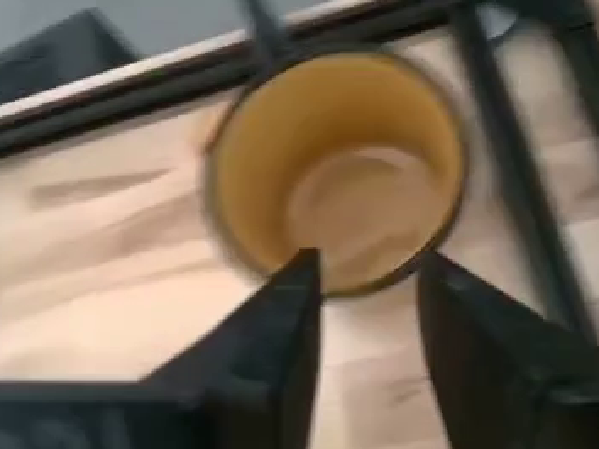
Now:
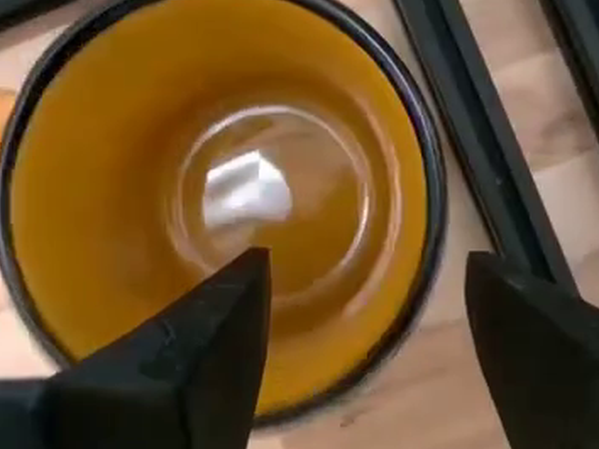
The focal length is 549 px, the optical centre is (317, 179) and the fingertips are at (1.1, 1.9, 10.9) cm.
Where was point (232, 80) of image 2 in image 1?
[350, 128]
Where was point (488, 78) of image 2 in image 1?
[535, 147]
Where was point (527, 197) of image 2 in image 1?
[559, 234]
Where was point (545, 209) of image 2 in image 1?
[576, 251]
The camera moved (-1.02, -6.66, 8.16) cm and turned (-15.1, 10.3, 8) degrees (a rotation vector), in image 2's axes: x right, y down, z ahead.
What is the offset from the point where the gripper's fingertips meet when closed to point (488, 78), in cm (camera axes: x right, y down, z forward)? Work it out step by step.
Match in image 1: (535, 147)
Lens distortion: small
Corrected for the turn = (535, 147) rotated by (15.1, -10.3, -8) degrees = (419, -22)
Parallax in y = -22 − 78 = -100 px
Pixels from centre = -22 − 179 = -201 px
Depth = (focal length × move down − pixels from centre × move ahead) ÷ parallax = (549 × (-6.66) − (-201) × 8.16) ÷ (-100) = (-3656.34 − (-1640.16)) ÷ (-100) = -2016.18 ÷ (-100) = 20.2 cm
Right of the camera = (x − centre x) × depth ÷ focal length = (488 − 317) × 20.2 ÷ 549 = 6.3 cm
Down from the camera = (y − centre y) × depth ÷ focal length = (78 − 179) × 20.2 ÷ 549 = -3.7 cm
Offset = (right, down, depth) − fingertips = (6.3, -3.7, 20.2) − (1.1, 1.9, 10.9) = (5.2, -5.6, 9.3) cm
Is that point where the fingertips would close? no
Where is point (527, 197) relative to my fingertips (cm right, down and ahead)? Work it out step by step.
Match in image 1: (559, 234)
Lens distortion: small
Corrected for the turn = (559, 234) rotated by (15.1, -10.3, -8) degrees = (446, 63)
Parallax in y = 63 − 197 = -134 px
Pixels from centre = 63 − 179 = -116 px
Depth = (focal length × move down − pixels from centre × move ahead) ÷ parallax = (549 × (-6.66) − (-116) × 8.16) ÷ (-134) = (-3656.34 − (-946.56)) ÷ (-134) = -2709.78 ÷ (-134) = 20.2 cm
Right of the camera = (x − centre x) × depth ÷ focal length = (527 − 317) × 20.2 ÷ 549 = 7.7 cm
Down from the camera = (y − centre y) × depth ÷ focal length = (197 − 179) × 20.2 ÷ 549 = 0.7 cm
Offset = (right, down, depth) − fingertips = (7.7, 0.7, 20.2) − (1.1, 1.9, 10.9) = (6.6, -1.2, 9.3) cm
Is that point where the fingertips would close? no
